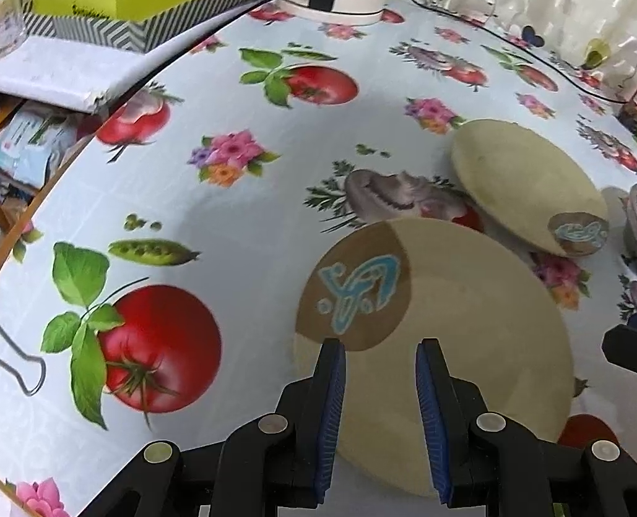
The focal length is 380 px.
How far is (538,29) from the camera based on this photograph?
1.578 feet

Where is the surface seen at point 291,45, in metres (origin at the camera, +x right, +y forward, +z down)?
(-0.034, 0.349, -0.218)

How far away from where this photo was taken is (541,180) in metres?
0.28

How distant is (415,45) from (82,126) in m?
0.57

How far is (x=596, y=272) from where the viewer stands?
237mm

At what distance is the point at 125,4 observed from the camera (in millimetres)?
293

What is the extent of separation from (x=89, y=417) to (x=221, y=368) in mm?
74

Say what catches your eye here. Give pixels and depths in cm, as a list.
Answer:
- table (256,185): 23.7 cm

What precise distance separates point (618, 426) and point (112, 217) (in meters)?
0.34

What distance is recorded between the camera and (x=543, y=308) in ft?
0.61

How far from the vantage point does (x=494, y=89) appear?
1.218ft

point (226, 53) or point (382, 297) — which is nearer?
point (382, 297)

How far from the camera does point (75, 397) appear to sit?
15.2 centimetres

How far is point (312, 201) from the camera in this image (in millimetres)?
235

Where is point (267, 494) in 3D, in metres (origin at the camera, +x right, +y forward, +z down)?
(-0.011, 0.061, 0.044)

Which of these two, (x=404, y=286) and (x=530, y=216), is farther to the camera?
(x=530, y=216)

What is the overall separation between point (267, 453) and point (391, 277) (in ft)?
0.45

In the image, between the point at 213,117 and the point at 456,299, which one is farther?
the point at 213,117
